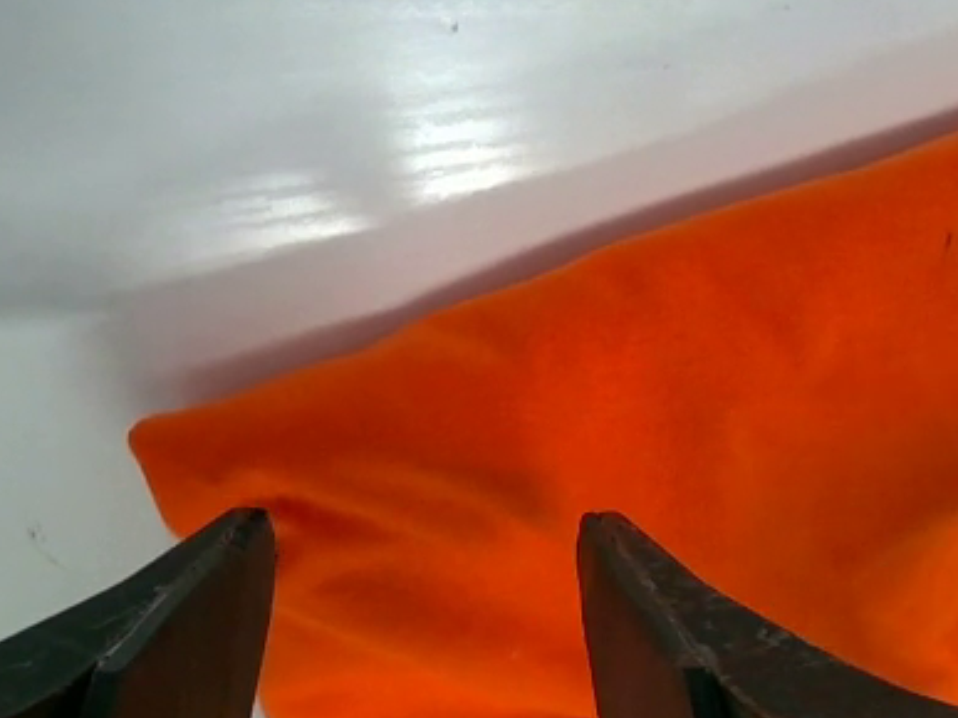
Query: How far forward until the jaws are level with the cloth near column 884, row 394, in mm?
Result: Approx. 37mm.
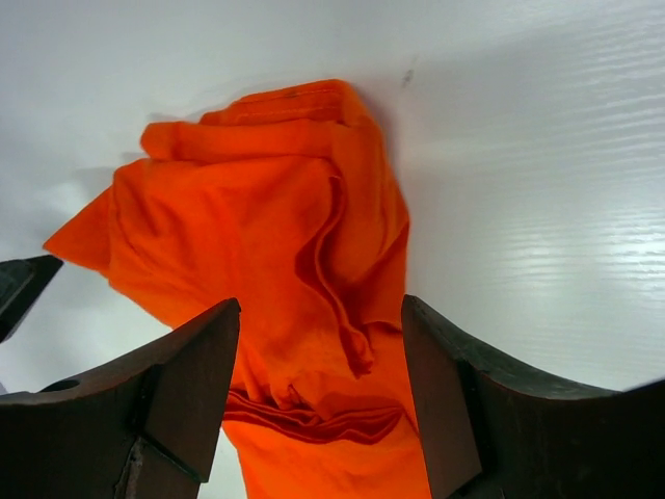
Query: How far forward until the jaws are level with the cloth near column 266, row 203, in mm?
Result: Approx. 94mm.
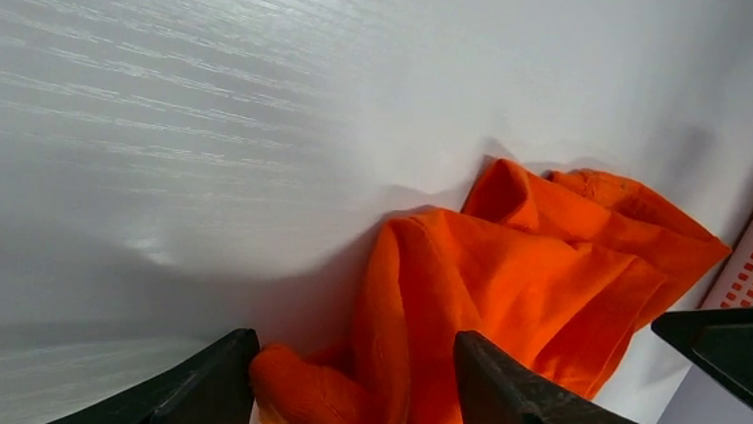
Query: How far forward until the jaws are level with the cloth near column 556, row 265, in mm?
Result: Approx. 59mm.
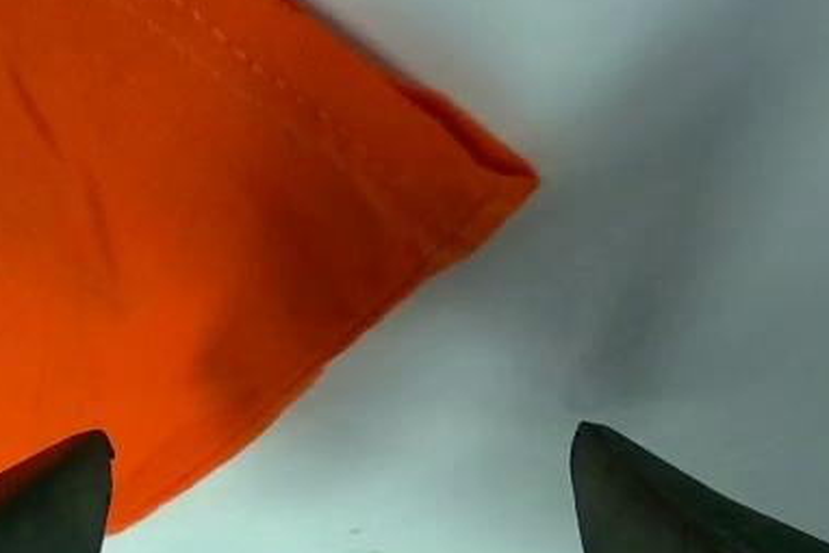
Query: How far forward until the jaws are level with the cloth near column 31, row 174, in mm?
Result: Approx. 41mm.
